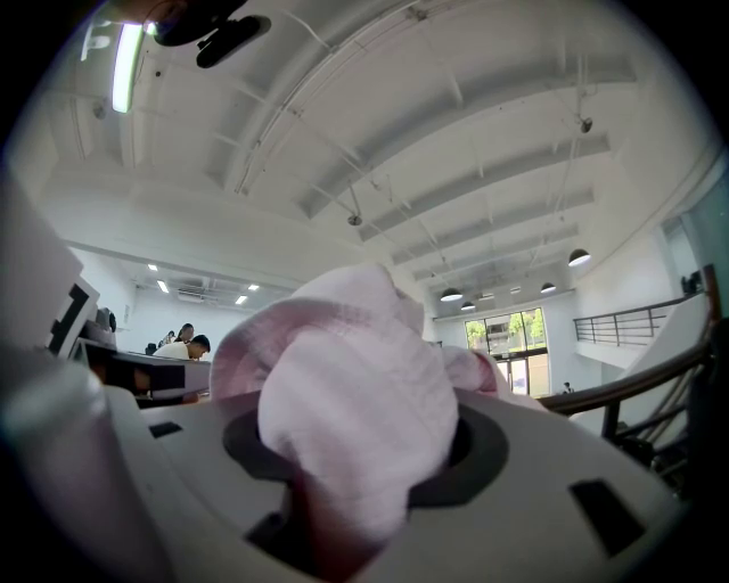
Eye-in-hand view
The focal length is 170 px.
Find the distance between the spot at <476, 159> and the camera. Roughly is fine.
201 cm
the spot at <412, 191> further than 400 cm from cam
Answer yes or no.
no
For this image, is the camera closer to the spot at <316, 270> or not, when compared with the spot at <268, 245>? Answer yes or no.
no
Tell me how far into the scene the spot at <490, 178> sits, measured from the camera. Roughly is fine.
221 cm
